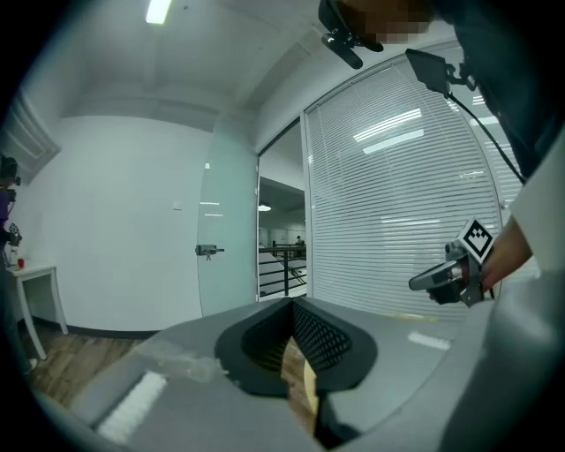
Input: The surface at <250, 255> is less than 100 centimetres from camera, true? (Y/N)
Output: N.
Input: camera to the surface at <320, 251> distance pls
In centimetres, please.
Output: Approx. 90.2 centimetres.
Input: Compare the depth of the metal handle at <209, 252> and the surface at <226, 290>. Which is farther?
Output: The surface at <226, 290>.
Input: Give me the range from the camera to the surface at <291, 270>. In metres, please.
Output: Approx. 2.427 metres.
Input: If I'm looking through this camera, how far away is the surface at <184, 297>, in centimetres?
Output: Approx. 114.6 centimetres.
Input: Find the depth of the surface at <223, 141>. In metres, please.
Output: Approx. 1.070 metres.
